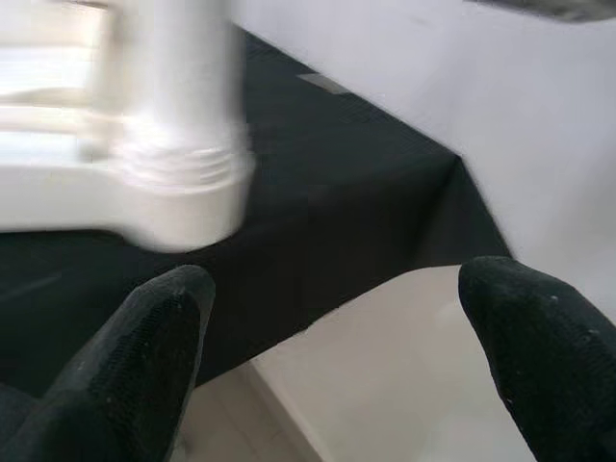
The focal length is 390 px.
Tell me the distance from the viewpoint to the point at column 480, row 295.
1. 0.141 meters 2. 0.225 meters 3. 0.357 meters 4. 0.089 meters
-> 4. 0.089 meters
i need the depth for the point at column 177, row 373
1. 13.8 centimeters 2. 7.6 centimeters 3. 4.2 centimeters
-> 2. 7.6 centimeters
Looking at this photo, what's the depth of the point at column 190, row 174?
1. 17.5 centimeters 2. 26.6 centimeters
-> 1. 17.5 centimeters
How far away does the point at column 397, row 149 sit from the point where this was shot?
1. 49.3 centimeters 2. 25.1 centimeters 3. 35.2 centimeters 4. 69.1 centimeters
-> 3. 35.2 centimeters
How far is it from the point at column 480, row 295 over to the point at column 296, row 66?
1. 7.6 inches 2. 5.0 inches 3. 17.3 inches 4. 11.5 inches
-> 3. 17.3 inches
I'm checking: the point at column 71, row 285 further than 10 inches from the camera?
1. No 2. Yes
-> 1. No
